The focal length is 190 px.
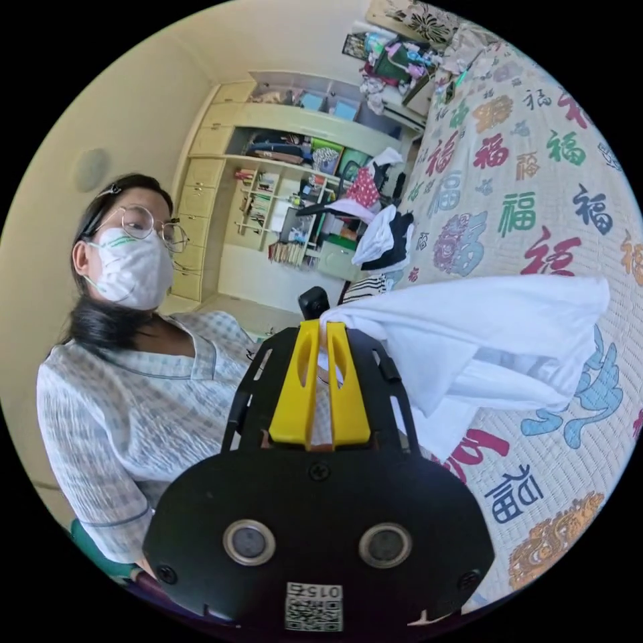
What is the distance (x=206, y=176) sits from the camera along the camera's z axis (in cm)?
182.8

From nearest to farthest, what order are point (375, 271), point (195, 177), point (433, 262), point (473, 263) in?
point (473, 263), point (433, 262), point (375, 271), point (195, 177)

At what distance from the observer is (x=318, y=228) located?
7.456 feet

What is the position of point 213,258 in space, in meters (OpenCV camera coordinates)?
(-1.685, -1.095, 2.653)

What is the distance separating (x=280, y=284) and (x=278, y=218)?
1086 mm

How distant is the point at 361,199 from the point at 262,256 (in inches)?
85.02

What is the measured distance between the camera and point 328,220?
7.771ft

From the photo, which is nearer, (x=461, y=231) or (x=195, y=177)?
(x=461, y=231)

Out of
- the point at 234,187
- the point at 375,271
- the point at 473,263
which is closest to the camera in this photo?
the point at 473,263

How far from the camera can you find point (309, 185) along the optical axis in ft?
7.08

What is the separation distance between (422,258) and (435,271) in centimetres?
9.4

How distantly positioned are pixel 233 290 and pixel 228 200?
153.1cm

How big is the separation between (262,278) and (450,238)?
2997mm

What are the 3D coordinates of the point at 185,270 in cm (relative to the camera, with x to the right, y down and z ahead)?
(-206.4, -86.7, 241.8)

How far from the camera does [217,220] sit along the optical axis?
231.5 cm

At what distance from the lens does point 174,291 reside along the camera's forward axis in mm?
2553

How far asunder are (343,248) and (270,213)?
4.190 ft

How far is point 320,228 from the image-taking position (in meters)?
2.29

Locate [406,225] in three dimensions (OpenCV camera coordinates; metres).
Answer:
(0.322, -0.374, 0.594)

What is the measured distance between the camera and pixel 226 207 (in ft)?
7.89

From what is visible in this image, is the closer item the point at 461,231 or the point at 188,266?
the point at 461,231

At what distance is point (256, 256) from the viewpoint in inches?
113.00

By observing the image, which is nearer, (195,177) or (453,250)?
(453,250)
